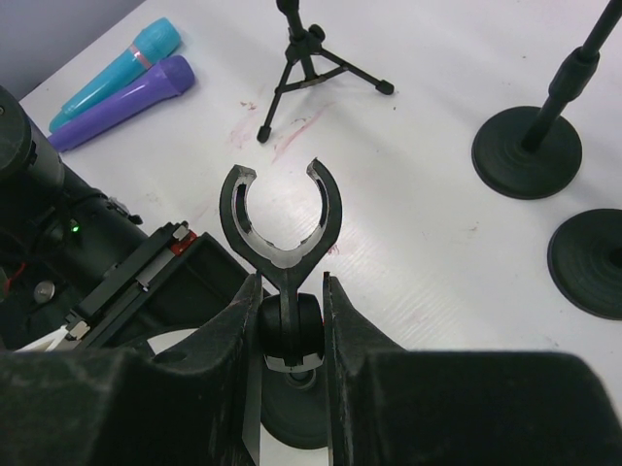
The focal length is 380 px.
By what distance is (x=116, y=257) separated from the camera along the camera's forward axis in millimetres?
237

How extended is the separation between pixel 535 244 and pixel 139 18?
671mm

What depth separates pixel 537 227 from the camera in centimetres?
39.8

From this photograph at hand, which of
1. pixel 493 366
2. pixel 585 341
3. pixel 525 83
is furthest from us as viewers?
pixel 525 83

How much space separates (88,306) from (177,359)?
176 millimetres

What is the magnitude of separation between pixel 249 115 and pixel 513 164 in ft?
1.088

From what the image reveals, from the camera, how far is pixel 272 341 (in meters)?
0.122

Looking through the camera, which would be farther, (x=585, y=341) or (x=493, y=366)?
(x=585, y=341)

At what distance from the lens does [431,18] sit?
1.657ft

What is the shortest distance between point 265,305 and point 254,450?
4.3cm

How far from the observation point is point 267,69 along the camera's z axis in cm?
53.2

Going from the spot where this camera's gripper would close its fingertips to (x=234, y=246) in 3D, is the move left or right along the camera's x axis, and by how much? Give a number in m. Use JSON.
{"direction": "left", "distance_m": 0.023}

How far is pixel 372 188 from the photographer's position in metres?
0.447

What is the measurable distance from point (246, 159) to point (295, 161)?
6.7 centimetres

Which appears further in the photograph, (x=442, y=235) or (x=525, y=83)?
(x=525, y=83)

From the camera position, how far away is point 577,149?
15.73 inches

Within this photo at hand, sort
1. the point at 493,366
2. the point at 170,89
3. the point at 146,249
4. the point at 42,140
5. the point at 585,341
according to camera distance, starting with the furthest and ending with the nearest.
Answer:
the point at 170,89
the point at 585,341
the point at 146,249
the point at 42,140
the point at 493,366

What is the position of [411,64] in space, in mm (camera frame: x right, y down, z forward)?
(126, -220, 489)

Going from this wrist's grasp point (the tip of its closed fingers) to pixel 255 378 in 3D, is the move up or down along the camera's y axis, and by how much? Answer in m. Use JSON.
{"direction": "down", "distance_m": 0.020}

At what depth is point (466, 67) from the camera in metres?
0.473

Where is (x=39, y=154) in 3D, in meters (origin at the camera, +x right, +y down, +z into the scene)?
(-0.140, -0.041, 0.192)

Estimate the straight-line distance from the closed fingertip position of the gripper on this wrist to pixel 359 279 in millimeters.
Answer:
276

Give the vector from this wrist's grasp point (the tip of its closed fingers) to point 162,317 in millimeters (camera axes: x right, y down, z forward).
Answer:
(-86, 31, 84)

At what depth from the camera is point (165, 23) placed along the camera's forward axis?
546 mm

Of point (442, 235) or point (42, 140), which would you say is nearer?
point (42, 140)

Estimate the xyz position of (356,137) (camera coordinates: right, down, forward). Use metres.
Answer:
(0.053, -0.121, 0.472)

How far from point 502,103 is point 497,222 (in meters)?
0.151
